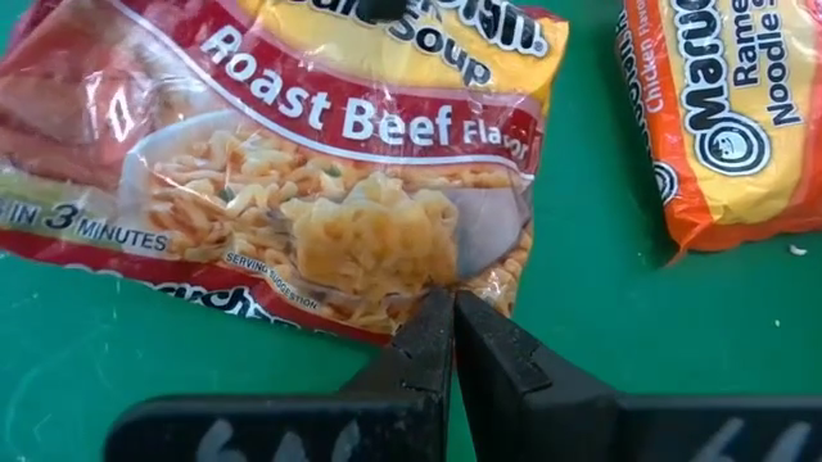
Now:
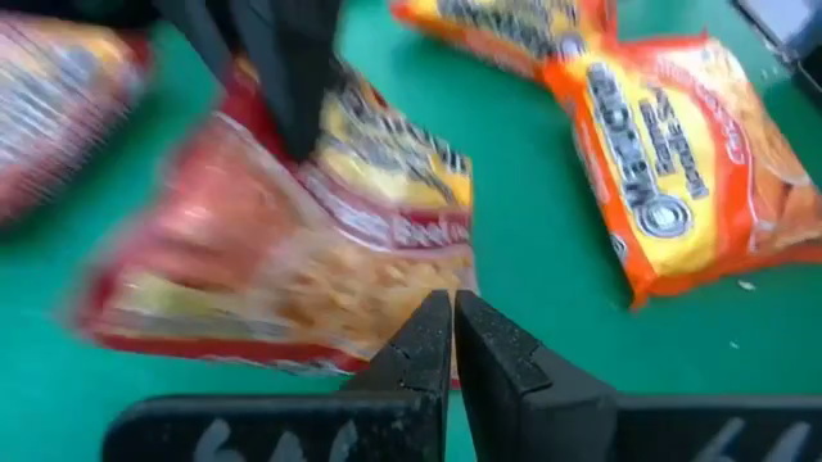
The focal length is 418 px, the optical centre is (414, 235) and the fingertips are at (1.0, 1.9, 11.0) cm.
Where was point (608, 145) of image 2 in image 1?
[674, 30]
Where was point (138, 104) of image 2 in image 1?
out of view
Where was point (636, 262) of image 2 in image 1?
[686, 202]
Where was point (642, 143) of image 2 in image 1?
[723, 35]
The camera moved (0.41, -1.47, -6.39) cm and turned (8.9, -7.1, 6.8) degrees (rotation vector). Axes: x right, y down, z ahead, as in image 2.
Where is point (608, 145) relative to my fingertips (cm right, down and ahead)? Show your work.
Match in image 1: (674, 30)
Lens distortion: small
Without the rotation = (674, 30) rotated by (-8.9, 7.1, -6.8) degrees = (707, 60)
Parallax in x = 707 - 608 = 99 px
Pixels from centre = 707 - 414 = 293 px
Depth = (focal length × move right - pixels from centre × move ahead) / parallax = (418 × 0.41 - 293 × (-6.39)) / 99 = (171.38 - (-1872.27)) / 99 = 2043.65 / 99 = 20.6 cm
Right of the camera = (x - centre x) × depth / focal length = (608 - 414) × 20.6 / 418 = 9.6 cm
Down from the camera = (y - centre y) × depth / focal length = (145 - 235) × 20.6 / 418 = -4.4 cm
Offset = (right, down, depth) - fingertips = (9.6, -4.4, 20.6) - (1.0, 1.9, 11.0) = (8.6, -6.3, 9.6) cm
Between the fingers? no
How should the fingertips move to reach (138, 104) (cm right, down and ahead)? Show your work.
Match in image 1: out of view, so can't triangulate
Depth by eye ≈ 23.7 cm
Right of the camera ≈ -15.9 cm
Down from the camera ≈ -7.5 cm
Offset = (right, down, depth) - fingertips = (-15.9, -7.5, 23.7) - (1.0, 1.9, 11.0) = (-16.9, -9.4, 12.7) cm
Between the fingers? no
